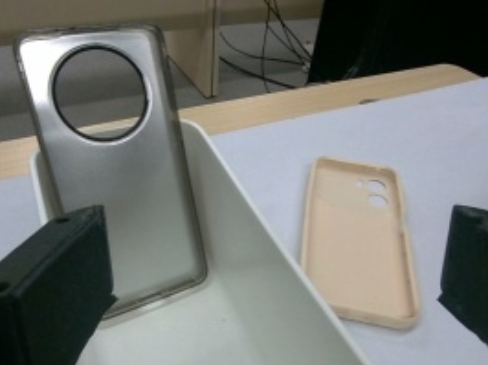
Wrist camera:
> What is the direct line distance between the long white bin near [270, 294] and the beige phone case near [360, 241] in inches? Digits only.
5.6
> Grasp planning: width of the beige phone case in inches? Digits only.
3.4
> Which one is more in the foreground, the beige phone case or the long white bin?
long white bin
